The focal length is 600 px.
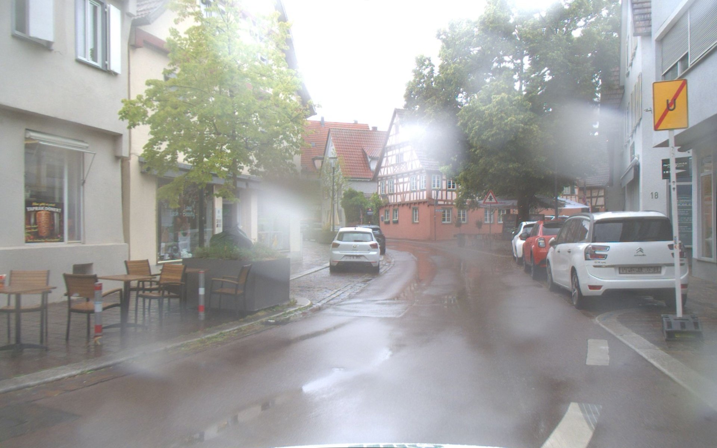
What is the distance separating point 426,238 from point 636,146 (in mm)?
28100

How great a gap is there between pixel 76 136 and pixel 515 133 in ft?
54.8

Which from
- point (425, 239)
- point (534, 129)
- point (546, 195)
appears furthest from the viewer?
point (425, 239)

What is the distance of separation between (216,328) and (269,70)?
17.0 ft

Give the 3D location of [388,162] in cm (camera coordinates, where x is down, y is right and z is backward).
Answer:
(-498, 216, -5455)

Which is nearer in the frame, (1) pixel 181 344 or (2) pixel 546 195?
(1) pixel 181 344

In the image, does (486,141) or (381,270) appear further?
(486,141)

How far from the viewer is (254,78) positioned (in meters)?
10.4

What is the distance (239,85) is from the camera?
450 inches

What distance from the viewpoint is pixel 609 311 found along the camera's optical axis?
32.2ft

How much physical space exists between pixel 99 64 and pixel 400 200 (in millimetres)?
41009

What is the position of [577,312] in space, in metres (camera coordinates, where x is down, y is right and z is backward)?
(1.46, 3.53, -10.01)

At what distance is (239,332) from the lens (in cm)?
912

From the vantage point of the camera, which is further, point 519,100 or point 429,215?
point 429,215

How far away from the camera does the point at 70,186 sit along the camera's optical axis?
1215 centimetres

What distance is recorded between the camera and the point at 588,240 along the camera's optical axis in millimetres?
10305

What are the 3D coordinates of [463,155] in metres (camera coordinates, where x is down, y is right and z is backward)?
(-3.27, 5.31, -32.07)

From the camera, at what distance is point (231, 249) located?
36.2 feet

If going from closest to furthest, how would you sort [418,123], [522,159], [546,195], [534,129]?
[534,129], [522,159], [418,123], [546,195]

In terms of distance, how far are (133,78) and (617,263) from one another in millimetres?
11472

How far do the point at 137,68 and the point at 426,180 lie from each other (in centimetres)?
3591

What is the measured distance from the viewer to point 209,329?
9.69 m

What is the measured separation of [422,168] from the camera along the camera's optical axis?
4941 cm
